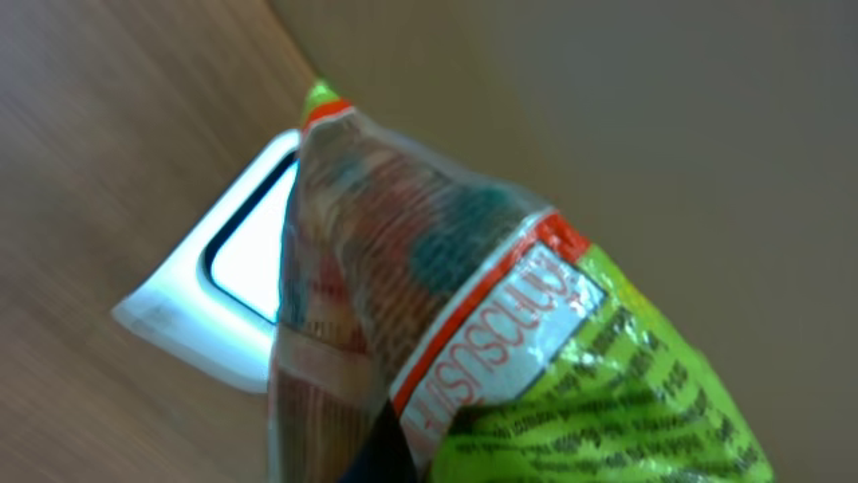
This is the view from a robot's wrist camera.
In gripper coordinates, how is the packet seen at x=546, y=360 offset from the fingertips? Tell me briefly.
Move 1.7 cm to the right, 3.1 cm up and 2.4 cm back.
